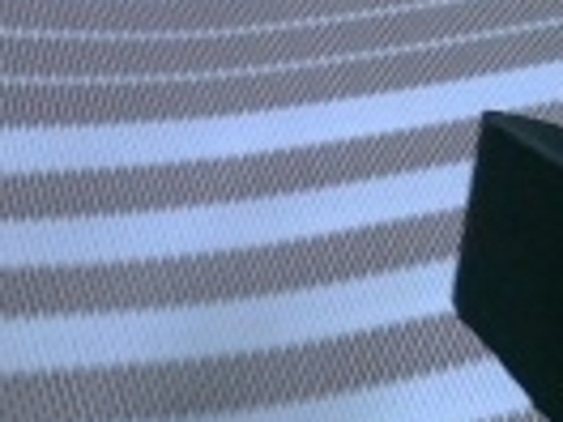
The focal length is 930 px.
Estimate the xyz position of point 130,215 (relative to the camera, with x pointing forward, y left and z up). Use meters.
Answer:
(0.208, 0.034, -0.001)

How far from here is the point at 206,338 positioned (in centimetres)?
19.8

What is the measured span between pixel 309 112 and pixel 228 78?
0.071 ft

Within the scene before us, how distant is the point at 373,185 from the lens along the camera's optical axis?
0.228 metres

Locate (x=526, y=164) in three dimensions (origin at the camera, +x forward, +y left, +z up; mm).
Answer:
(99, -23, 5)

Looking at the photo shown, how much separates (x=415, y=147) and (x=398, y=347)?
0.052 m

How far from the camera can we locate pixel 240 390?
0.195m

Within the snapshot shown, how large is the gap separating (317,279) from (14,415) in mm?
72

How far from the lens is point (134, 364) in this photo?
19.2cm

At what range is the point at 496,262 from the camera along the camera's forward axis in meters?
0.105

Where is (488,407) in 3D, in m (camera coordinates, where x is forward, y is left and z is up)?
(0.207, -0.040, -0.039)

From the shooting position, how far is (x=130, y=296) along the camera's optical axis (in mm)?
199

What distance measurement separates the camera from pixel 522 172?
0.327 feet

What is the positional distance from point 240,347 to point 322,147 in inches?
2.22

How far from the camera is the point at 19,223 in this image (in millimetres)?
200

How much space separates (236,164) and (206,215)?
0.053ft

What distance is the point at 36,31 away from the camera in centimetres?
22.7

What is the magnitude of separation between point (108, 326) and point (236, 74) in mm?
76
